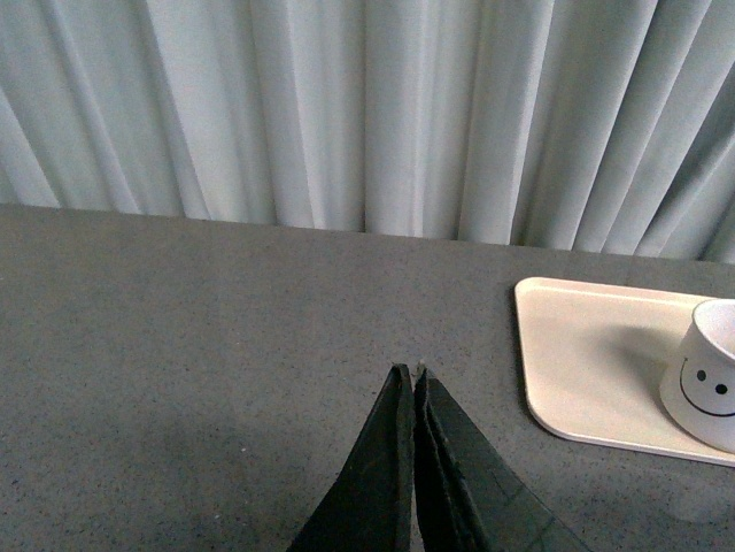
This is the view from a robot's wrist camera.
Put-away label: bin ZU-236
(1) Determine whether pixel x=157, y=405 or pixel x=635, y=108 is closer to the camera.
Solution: pixel x=157, y=405
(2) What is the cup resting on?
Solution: A pale, rounded-corner tray.
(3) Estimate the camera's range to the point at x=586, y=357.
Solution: ~43.2cm
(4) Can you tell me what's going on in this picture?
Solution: A white cup sits on a pale tray on a dark speckled surface, with light grey curtains behind and dark gripper fingers reaching in from the bottom.
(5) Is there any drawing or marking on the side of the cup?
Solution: Yes, it has a simple smiley face with two dark dots for eyes and a curved line for a mouth.
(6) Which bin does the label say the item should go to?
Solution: The label says it should go to bin ZU-236.
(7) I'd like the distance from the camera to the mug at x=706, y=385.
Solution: ~33.1cm
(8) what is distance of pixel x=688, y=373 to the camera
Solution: ~34.7cm
